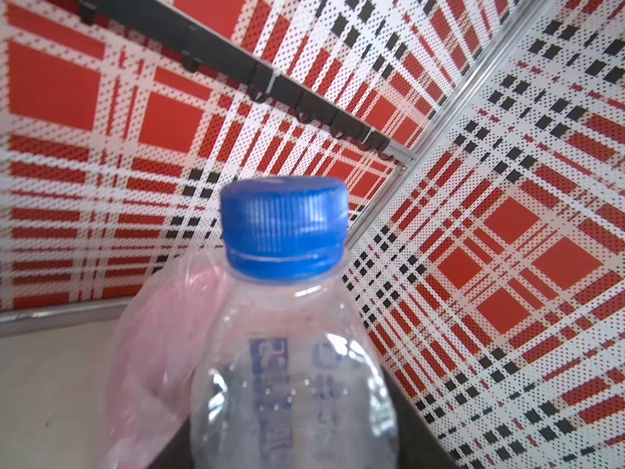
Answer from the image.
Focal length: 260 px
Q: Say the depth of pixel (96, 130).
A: 30.2 centimetres
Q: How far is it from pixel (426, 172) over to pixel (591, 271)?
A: 35.2 centimetres
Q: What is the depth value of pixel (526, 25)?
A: 54.4 centimetres
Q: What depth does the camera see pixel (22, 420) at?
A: 31.3 centimetres
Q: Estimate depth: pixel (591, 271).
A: 49.0 centimetres
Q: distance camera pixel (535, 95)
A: 54.5 centimetres
